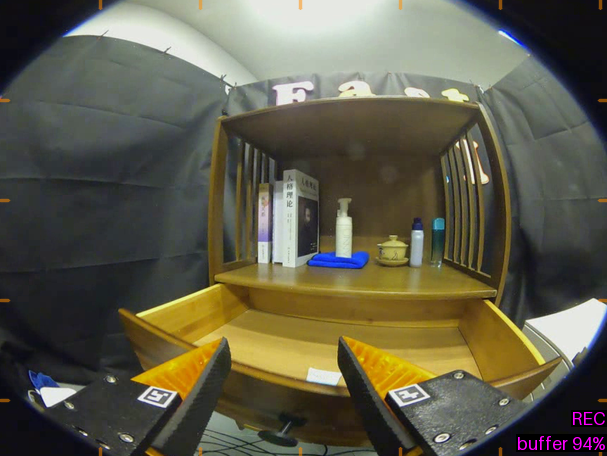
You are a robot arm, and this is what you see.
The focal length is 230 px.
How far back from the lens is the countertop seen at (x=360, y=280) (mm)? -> 420 mm
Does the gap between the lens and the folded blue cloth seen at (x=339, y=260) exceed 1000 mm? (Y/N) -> N
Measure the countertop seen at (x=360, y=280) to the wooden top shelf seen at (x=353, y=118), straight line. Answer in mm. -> 377 mm
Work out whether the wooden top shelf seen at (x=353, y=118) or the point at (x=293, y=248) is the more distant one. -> The point at (x=293, y=248)
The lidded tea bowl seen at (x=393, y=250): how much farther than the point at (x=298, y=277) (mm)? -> 97 mm
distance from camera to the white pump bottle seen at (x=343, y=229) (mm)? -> 600 mm
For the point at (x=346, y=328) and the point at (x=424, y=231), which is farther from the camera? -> The point at (x=424, y=231)
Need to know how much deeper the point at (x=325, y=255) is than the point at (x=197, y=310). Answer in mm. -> 232 mm
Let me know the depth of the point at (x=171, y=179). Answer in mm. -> 948 mm
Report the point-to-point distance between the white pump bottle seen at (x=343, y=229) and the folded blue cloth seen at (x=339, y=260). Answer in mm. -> 101 mm
